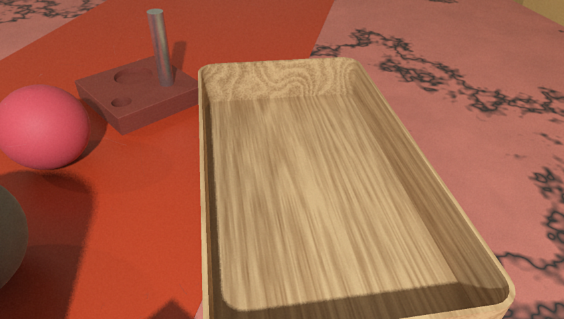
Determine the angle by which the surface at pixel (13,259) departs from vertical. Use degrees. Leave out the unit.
12

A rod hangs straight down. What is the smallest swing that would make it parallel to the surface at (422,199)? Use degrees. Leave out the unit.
0

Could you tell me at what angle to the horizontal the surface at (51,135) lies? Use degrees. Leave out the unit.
74

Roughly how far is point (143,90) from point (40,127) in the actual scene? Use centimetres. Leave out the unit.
10.4

